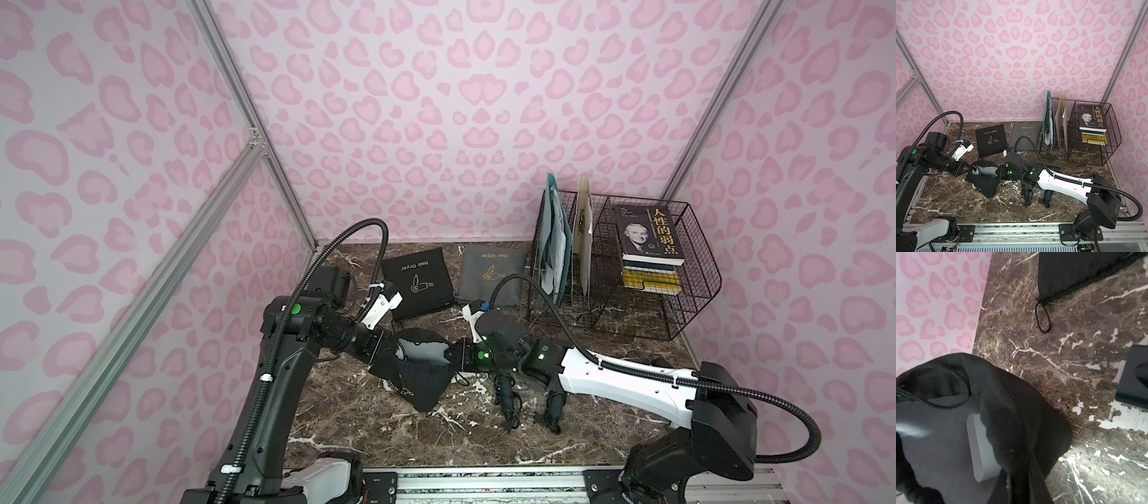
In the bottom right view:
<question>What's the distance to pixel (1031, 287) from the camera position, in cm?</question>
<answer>34.3 cm</answer>
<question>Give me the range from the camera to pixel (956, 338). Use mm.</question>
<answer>547 mm</answer>
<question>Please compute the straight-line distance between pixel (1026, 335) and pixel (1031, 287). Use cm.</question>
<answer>11.0 cm</answer>
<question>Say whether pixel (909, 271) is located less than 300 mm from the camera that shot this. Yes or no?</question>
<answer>no</answer>
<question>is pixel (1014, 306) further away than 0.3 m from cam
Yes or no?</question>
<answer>yes</answer>
